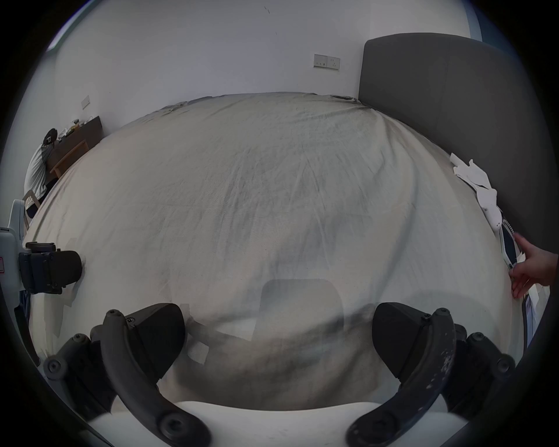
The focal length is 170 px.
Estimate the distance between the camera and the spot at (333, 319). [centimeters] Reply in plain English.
Approximately 8.2 cm.
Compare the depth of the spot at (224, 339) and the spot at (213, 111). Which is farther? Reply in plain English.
I think the spot at (213, 111).
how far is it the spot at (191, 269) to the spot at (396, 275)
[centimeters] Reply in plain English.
My estimate is 14.6 cm.
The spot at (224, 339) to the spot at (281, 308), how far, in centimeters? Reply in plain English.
That's roughly 3.7 cm.
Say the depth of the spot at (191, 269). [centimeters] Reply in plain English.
That's 10.2 cm.
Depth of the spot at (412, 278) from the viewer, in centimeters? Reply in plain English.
It's roughly 9.4 cm from the lens.
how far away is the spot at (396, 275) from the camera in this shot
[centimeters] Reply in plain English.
9.7 cm from the camera.
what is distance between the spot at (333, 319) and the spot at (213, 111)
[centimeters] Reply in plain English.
Roughly 62.3 cm.
